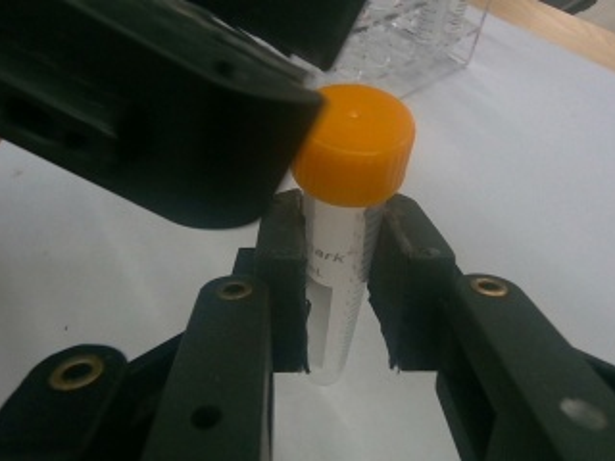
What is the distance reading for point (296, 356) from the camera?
8.1 cm

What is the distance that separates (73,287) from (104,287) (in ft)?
0.05

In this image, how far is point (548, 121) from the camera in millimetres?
281

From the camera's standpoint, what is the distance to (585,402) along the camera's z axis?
0.05 meters

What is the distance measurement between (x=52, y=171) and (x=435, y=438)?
0.25 metres

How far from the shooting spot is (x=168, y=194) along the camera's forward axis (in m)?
0.05

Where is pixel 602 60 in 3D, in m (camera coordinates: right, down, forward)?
(0.257, -0.148, 0.362)

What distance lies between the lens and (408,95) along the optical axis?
0.30 meters

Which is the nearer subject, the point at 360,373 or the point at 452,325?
the point at 452,325

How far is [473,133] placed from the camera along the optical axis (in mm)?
274

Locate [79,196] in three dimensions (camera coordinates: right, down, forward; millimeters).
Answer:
(-132, -20, 241)

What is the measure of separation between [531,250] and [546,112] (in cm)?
12.4

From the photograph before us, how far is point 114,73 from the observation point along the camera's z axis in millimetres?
42

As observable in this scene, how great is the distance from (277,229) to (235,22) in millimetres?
52

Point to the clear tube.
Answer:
(337, 289)

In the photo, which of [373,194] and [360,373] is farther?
[360,373]

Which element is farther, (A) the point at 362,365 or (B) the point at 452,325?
(A) the point at 362,365

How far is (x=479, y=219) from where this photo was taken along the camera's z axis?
0.23 m
